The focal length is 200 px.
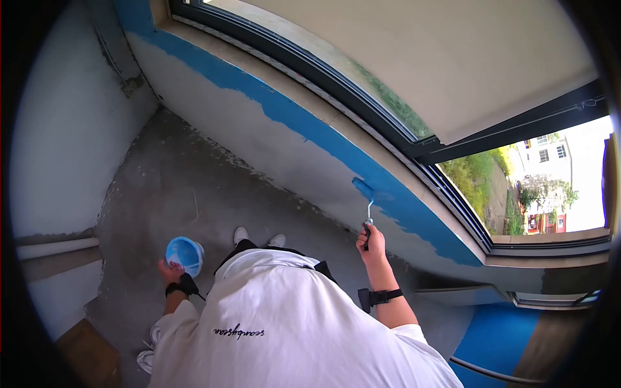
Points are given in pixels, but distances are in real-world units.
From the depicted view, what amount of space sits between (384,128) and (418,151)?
13.3 centimetres

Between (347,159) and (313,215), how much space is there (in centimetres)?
94.4

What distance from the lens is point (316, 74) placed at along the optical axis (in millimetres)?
475

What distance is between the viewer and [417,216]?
2.422 ft

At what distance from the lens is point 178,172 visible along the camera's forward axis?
1208 millimetres

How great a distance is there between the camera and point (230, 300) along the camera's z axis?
257 mm

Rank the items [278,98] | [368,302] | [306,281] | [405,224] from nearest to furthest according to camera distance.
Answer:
[306,281] → [368,302] → [278,98] → [405,224]

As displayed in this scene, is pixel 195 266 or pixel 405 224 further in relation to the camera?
pixel 405 224

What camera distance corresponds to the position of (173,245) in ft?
2.198

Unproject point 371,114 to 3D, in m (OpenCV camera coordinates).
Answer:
(0.163, -0.195, 0.519)

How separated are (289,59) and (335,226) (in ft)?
4.283

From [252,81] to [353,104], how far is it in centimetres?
29.3

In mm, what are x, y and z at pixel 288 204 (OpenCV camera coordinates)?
(-191, 152, 1492)

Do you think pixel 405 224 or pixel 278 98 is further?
pixel 405 224

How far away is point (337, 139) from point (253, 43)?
0.384 m

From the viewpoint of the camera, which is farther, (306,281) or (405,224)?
(405,224)

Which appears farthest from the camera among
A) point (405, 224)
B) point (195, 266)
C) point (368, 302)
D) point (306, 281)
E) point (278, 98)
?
point (405, 224)

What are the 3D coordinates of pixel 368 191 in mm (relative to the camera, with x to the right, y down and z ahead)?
(215, 28, 756)

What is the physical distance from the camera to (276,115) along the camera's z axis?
616 millimetres

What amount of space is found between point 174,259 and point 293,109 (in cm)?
76.0

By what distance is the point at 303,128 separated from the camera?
24.41 inches

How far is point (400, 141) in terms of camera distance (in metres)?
0.552

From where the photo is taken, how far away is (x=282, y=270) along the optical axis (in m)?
0.376
